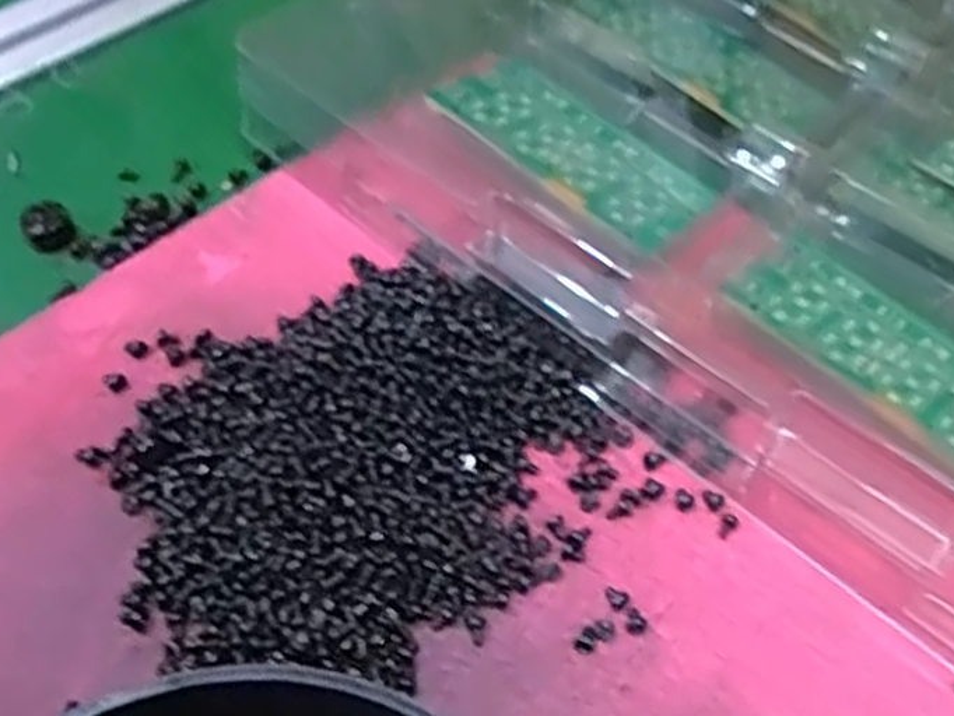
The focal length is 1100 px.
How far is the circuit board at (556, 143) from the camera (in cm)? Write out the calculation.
Edge pixels: (467, 74), (685, 226)
True size ≈ 8.4 cm
Size in pixels = sqrt((685 - 467)^2 + (226 - 74)^2) = 266 px
Depth = focal length * true size / size in pixels = 1100 * 8.4 / 266 = 34.7 cm
